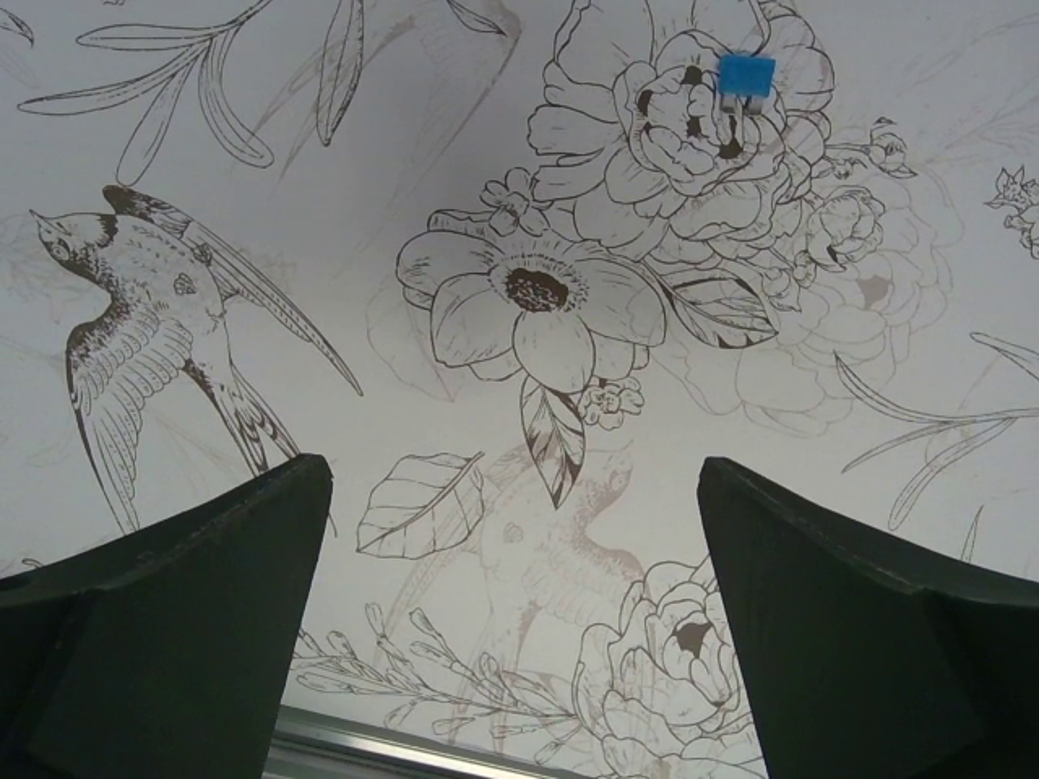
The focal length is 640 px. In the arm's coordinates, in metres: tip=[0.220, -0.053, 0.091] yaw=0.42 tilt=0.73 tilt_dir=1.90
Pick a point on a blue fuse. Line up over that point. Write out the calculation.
Blue fuse: at (744, 80)
Spot straight below the gripper: (484, 404)
Gap right in the picture ≈ 0.092 m
Gap up in the picture ≈ 0.115 m
Picture right, in the arm's axes = (cos(yaw), sin(yaw)) = (cos(0.42), sin(0.42)) = (0.913, 0.408)
Picture up, in the arm's axes = (-sin(yaw), cos(yaw)) = (-0.408, 0.913)
Move = gap right × picture right + gap up × picture up = 0.092 × (0.913, 0.408) + 0.115 × (-0.408, 0.913) = (0.037, 0.143) m
Target = tip + move = (0.220, -0.053) + (0.037, 0.143) = (0.257, 0.090) m
Distance to move = √(0.037² + 0.143²) = 0.148 m
Already lined up (within 0.02 m)? 0.148 ≥ 0.02, so no
